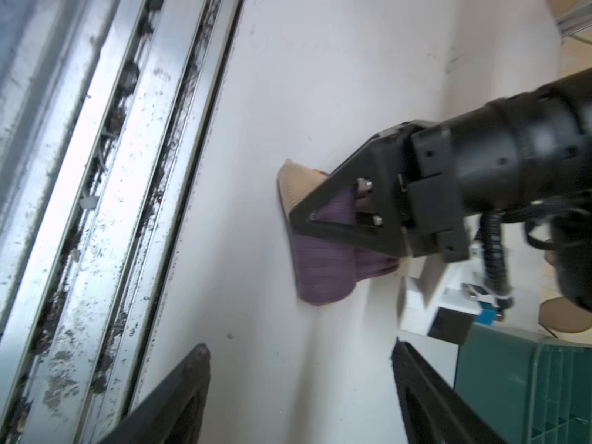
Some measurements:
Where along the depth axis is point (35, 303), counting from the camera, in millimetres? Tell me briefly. The depth of point (35, 303) is 130 mm.
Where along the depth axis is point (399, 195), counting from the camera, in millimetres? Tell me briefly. The depth of point (399, 195) is 134 mm.
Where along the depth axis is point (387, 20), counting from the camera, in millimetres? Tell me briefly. The depth of point (387, 20) is 259 mm.
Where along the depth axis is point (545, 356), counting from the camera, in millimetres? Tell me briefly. The depth of point (545, 356) is 337 mm.
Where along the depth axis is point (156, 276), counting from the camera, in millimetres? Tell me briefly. The depth of point (156, 276) is 158 mm.
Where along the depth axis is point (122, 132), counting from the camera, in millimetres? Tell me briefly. The depth of point (122, 132) is 147 mm.
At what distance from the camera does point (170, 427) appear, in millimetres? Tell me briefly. Point (170, 427) sits 64 mm from the camera.
